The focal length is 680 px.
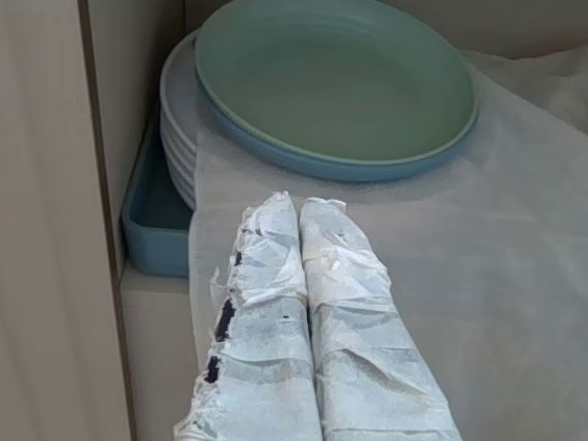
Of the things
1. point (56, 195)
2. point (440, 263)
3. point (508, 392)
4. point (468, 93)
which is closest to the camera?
point (56, 195)

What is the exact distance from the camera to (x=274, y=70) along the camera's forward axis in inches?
18.83

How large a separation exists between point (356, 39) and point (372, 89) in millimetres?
63

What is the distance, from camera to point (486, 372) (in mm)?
418

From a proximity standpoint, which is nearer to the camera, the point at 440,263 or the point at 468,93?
the point at 440,263

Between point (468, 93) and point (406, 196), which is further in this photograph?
point (468, 93)

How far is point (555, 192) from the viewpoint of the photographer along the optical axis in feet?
1.384

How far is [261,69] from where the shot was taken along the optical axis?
47.4 centimetres

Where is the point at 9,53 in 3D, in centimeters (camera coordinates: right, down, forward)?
(-11.6, -6.8, 27.1)

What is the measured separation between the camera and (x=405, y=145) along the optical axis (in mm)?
435

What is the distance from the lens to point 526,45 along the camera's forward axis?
0.677 metres

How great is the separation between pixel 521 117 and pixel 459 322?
157 mm

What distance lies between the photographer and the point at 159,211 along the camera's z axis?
0.396 meters

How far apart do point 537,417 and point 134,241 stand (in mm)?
279

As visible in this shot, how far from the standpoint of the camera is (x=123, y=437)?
466 mm

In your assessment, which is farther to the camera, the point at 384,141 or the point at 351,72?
the point at 351,72

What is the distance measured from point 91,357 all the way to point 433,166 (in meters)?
0.238

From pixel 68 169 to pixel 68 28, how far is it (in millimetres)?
70

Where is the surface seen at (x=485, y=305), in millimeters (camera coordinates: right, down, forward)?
(109, 49, 398)

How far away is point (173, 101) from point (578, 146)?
0.260 m

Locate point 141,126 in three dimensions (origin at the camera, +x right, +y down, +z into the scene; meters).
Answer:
(-0.095, -0.058, 0.414)

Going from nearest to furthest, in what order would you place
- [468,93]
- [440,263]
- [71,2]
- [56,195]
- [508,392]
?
1. [71,2]
2. [56,195]
3. [440,263]
4. [508,392]
5. [468,93]

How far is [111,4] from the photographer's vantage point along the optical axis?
310 millimetres
